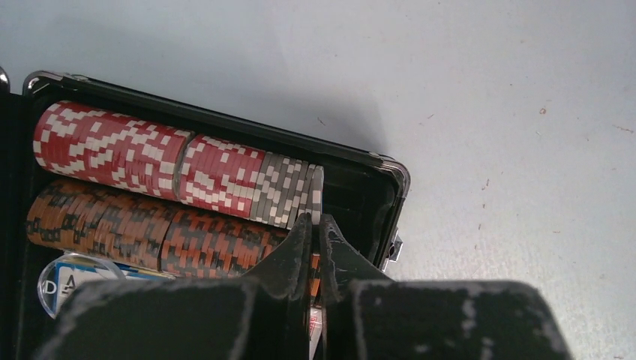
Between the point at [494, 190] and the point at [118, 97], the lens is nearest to the point at [118, 97].
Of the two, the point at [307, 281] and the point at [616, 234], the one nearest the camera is the point at [307, 281].
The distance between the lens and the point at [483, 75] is 201 millimeters.
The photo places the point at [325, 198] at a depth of 190 millimeters.
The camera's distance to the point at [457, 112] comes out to 206 millimeters.
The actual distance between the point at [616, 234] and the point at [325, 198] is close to 215 millimeters.
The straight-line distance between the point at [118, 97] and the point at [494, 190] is 234 millimeters.
